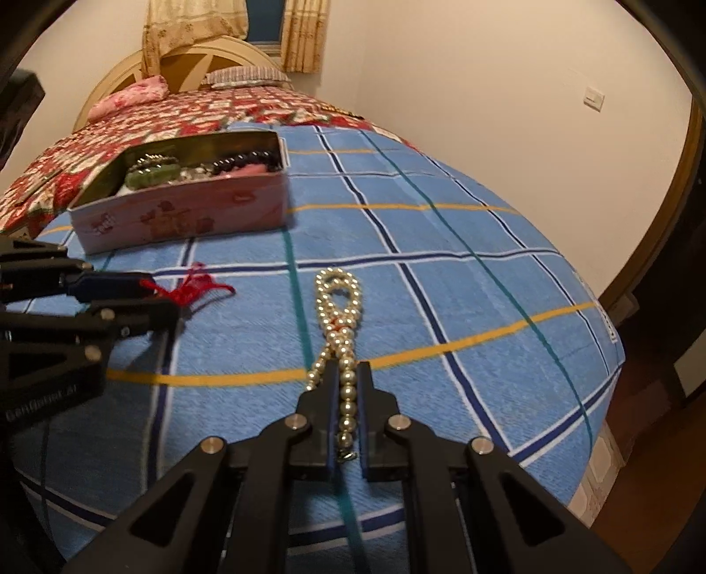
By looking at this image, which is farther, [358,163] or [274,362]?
[358,163]

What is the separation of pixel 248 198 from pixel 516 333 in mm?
212

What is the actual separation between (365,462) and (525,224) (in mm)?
334

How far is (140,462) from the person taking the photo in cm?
7.6

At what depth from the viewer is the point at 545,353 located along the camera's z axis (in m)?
0.144

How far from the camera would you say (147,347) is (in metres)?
0.119

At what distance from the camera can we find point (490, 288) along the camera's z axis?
7.35 inches

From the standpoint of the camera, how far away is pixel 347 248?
19.8 cm

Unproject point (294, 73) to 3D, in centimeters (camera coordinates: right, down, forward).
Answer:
(-40.6, -188.7, 161.6)

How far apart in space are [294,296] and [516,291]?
171 mm

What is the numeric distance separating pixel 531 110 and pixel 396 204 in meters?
1.170

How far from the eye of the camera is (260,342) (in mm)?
136

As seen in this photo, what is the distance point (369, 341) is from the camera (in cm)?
14.6

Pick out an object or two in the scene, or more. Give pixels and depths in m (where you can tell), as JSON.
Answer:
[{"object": "pink tin", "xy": [185, 217], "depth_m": 0.172}, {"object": "blanket", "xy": [441, 247], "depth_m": 0.215}, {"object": "blue plaid cloth", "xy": [463, 287], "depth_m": 0.184}, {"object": "pearl necklace", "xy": [339, 309]}]

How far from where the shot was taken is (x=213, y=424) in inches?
3.94

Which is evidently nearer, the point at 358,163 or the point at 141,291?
the point at 141,291

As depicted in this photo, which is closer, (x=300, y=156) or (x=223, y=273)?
(x=223, y=273)

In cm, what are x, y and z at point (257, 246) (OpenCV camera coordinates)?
(-6.3, -4.0, 18.7)
